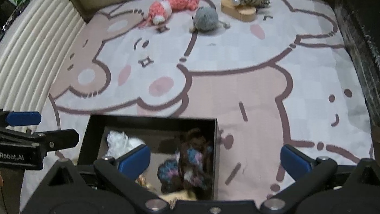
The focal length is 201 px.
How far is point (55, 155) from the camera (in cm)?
28.5
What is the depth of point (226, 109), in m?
0.313
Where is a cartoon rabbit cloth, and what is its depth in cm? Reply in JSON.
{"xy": [240, 77], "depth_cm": 34.0}
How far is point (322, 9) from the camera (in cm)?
43.1
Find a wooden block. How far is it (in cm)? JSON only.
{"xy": [239, 11], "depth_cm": 41.1}
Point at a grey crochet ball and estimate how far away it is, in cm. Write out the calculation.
Location: (206, 19)
Edge pixels: (192, 21), (218, 18)
Size in the image = sqrt((218 - 192)**2 + (21 - 18)**2) = 26 px
Actual size ~ 5.3 cm
Depth = focal length * actual size / size in the image = 201 * 5.3 / 26 = 41.0 cm
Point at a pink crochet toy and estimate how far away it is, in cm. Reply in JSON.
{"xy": [169, 8], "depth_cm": 42.3}
